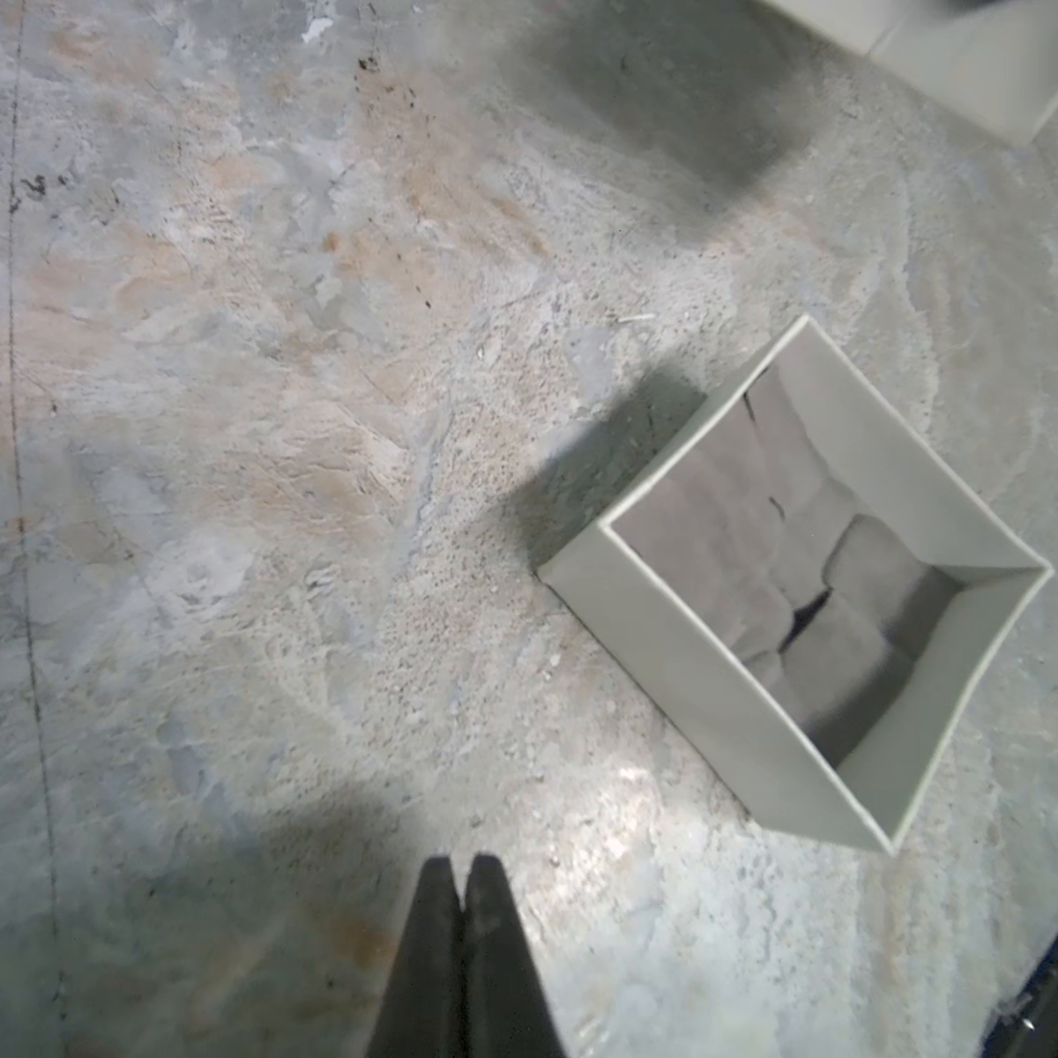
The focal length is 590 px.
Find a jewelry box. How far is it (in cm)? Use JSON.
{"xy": [704, 677], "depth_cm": 11.3}
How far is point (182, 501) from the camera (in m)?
0.122
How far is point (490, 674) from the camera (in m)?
0.127
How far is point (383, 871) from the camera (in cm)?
11.3
